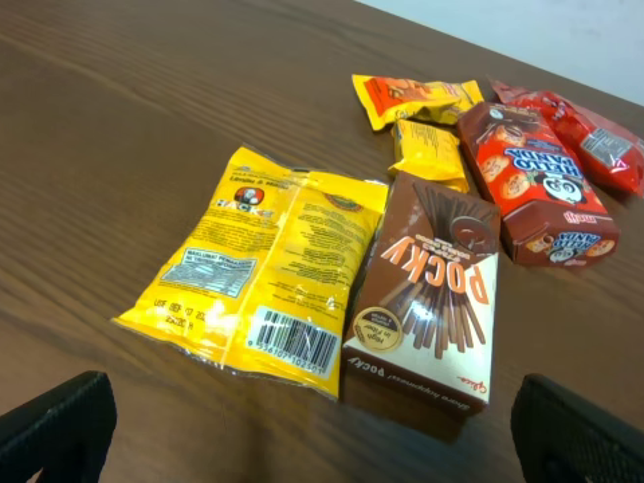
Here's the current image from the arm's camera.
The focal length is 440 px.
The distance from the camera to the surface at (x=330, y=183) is 0.308 metres.
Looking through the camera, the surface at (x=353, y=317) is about 0.223 metres away.
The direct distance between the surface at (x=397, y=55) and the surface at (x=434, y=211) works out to 0.278 metres.
